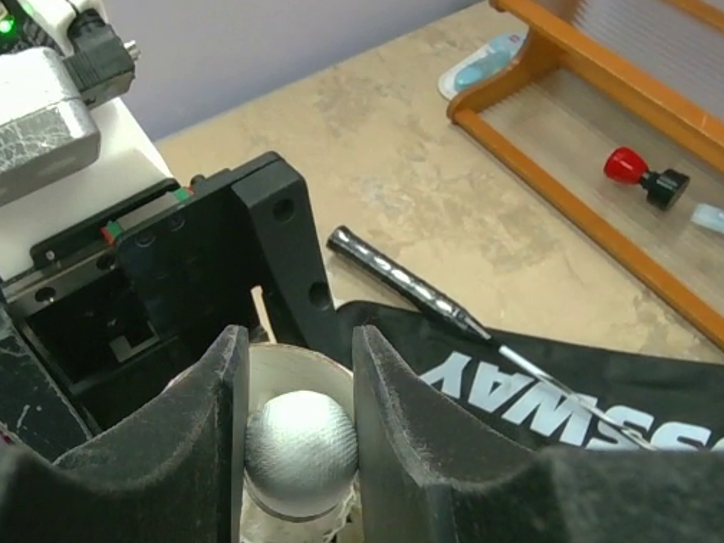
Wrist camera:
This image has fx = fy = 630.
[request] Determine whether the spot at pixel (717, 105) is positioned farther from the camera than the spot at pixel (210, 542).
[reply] yep
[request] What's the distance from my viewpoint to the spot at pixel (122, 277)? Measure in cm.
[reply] 19.6 cm
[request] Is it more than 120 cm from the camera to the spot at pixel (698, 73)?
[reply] nope
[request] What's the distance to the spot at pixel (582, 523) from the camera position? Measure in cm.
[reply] 3.3 cm
